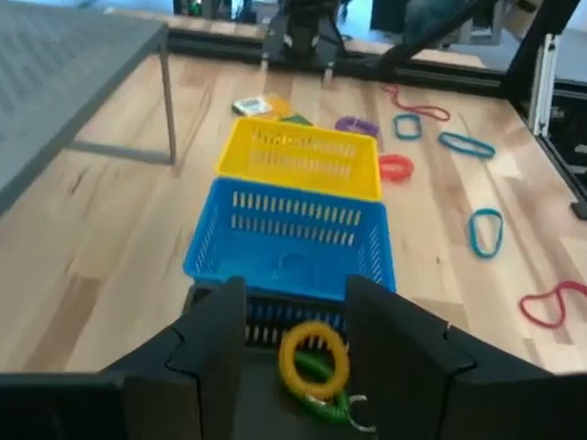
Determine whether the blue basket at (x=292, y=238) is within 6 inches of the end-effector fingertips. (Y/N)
N.
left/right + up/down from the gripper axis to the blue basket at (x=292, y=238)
Right: 0.6 inches / down: 3.5 inches.
